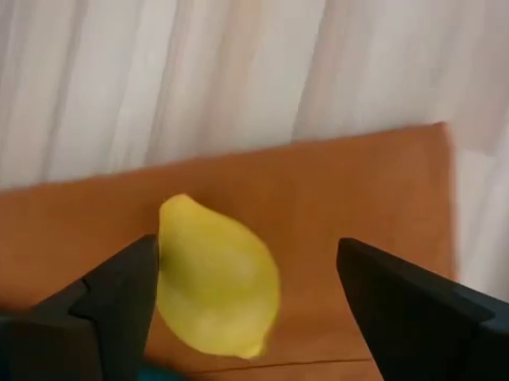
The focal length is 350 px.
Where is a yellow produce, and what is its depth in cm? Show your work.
Location: (220, 280)
Opposite edges: (217, 353), (219, 213)
Span in pixels = √((219 − 217)² + (353 − 213)²) = 140 px
Real span ≈ 4.8 cm
Distance = focal length × real span ÷ span in pixels = 350 × 4.8 ÷ 140 = 12.0 cm
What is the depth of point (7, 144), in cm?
13.6
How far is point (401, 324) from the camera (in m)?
0.079
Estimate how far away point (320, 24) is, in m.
0.142
